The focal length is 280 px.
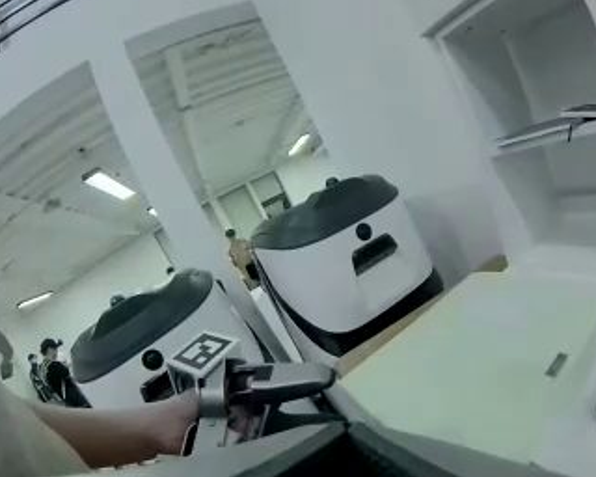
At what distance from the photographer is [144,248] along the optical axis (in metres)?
4.342

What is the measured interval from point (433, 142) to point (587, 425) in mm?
914

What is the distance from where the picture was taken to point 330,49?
1157 millimetres

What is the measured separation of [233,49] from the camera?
90.85 inches

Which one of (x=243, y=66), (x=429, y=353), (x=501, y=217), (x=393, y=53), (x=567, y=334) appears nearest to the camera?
(x=567, y=334)

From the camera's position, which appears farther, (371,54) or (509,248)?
(371,54)

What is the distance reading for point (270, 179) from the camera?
4390mm

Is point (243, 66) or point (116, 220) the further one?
point (116, 220)

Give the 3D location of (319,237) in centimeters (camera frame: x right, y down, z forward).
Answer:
(6.0, -0.4, 80.6)

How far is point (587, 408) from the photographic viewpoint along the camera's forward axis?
160 mm

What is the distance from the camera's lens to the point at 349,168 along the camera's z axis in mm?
1507

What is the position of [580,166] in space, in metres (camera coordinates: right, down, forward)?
(0.622, -0.198, 0.453)

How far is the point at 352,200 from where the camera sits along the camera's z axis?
2.756 feet

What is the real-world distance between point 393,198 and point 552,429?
79.9 centimetres

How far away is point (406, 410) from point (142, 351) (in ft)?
2.165

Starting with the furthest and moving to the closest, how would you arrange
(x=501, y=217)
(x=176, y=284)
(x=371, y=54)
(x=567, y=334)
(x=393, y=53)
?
(x=371, y=54) > (x=393, y=53) > (x=176, y=284) > (x=501, y=217) > (x=567, y=334)

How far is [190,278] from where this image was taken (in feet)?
2.660

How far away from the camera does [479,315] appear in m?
0.331

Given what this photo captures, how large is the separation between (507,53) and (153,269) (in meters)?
4.764

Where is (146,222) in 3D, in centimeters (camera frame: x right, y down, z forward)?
(-237.3, -29.8, 432.4)

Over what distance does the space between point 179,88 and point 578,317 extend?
2.783m

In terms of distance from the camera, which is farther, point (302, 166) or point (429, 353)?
point (302, 166)

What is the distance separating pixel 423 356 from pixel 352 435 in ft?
0.942
